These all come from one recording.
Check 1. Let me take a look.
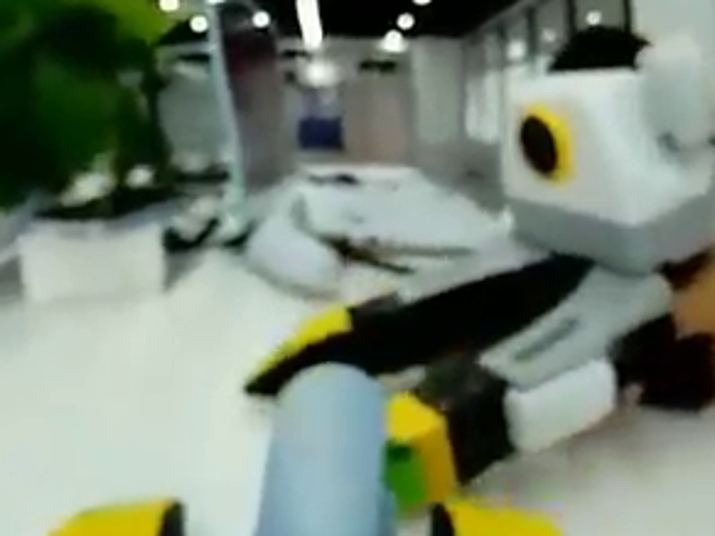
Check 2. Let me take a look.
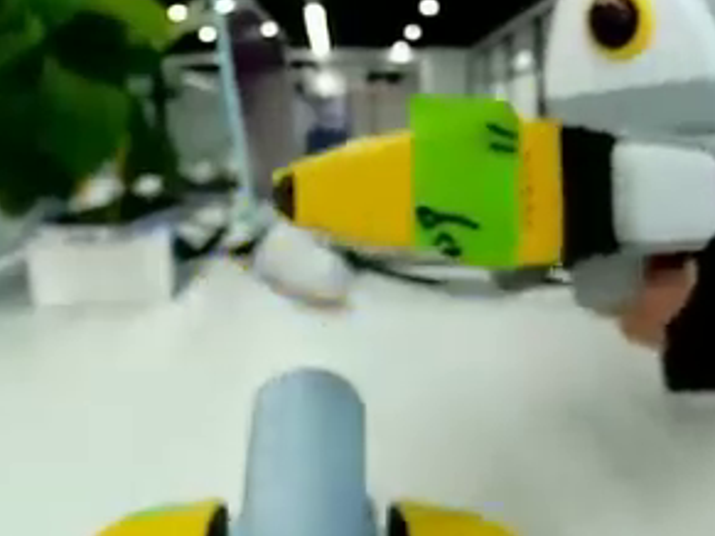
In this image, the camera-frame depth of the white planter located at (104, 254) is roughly 0.301 metres.
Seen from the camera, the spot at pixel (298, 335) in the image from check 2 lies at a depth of 0.279 metres.
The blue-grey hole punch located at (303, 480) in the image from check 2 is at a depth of 0.082 metres.
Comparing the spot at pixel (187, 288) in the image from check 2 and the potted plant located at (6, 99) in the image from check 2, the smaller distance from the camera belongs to the potted plant located at (6, 99) in the image from check 2.
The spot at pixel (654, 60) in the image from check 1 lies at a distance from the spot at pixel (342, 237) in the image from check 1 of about 0.315 metres.
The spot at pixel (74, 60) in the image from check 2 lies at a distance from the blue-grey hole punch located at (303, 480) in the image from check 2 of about 0.357 metres.
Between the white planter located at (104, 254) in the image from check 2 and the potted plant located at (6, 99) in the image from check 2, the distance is 0.118 metres.
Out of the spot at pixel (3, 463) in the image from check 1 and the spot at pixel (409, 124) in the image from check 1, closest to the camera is the spot at pixel (3, 463) in the image from check 1.
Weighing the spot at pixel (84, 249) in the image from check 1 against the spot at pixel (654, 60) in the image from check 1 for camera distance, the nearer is the spot at pixel (654, 60) in the image from check 1.
